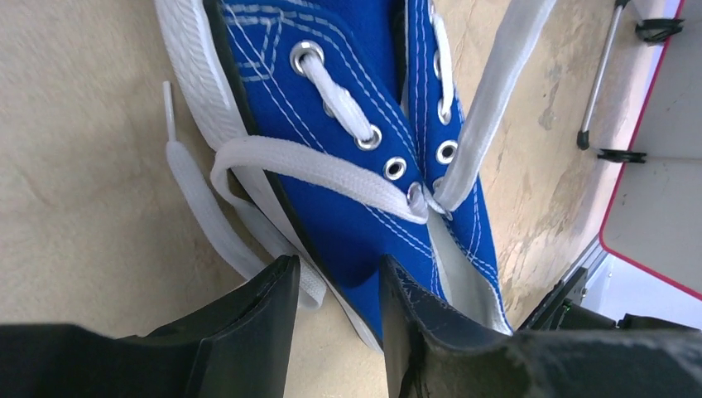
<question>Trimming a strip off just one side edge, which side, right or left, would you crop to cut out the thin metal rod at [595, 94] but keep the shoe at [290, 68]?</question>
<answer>right</answer>
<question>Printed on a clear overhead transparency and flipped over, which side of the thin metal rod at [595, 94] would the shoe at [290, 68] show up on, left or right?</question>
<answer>right</answer>
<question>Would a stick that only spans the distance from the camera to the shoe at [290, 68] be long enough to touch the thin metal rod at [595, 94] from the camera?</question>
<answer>no</answer>
